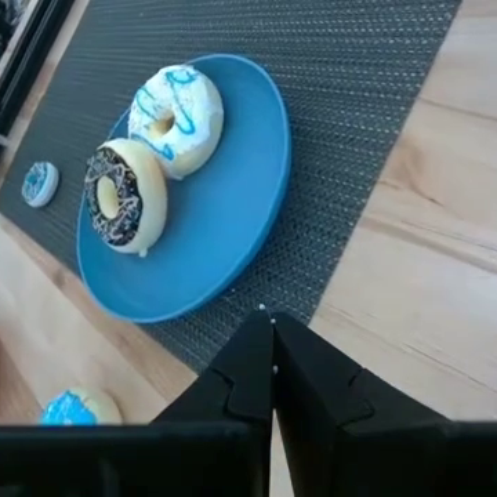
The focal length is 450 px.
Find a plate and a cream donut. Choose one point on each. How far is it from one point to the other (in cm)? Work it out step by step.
Plate: at (152, 287), depth ≈ 32.2 cm
Cream donut: at (177, 112), depth ≈ 31.8 cm
Offset in the image plane ≈ 12.6 cm
Depth offset = 32.2 - 31.8 = 0.4 cm
Total distance = √(offset in the image plane² + depth offset²) = √(12.6² + 0.4²) = 12.6 cm
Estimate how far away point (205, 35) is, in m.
0.39
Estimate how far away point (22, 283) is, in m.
0.47
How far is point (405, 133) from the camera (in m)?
0.25
